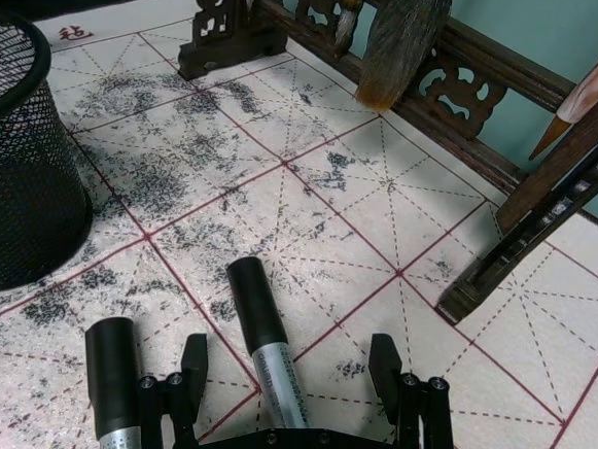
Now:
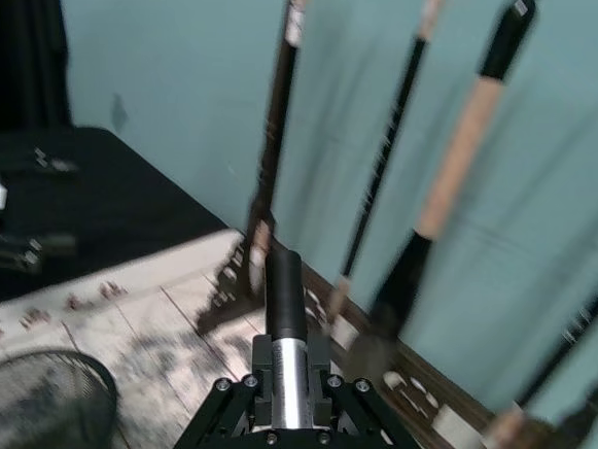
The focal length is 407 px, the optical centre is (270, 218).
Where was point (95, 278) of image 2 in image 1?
[53, 21]
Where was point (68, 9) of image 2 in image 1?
out of view
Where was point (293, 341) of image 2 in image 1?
moved
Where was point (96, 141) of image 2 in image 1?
out of view
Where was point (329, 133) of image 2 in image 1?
out of view
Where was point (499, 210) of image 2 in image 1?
out of view
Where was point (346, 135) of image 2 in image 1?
out of view
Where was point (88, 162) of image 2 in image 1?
out of view
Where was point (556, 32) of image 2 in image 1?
out of view
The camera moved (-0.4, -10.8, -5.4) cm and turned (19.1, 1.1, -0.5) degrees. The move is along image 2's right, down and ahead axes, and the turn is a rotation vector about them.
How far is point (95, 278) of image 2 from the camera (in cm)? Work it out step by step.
Same point in image 1: (53, 21)
Lens distortion: small
Without the rotation = (53, 21) rotated by (-19.1, -1.1, 0.5) degrees = (65, 167)
Disparity in y = 167 - 278 = -111 px
Pixels from centre = 167 - 218 = -51 px
Depth = (focal length * move down - pixels from centre * move ahead) / disparity = (407 * (-10.8) - (-51) * (-5.4)) / (-111) = (-4395.6 - 275.4) / (-111) = -4671 / (-111) = 42.1 cm
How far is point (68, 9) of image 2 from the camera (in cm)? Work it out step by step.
Same point in image 1: out of view, so can't triangulate
Depth ~ 73.6 cm
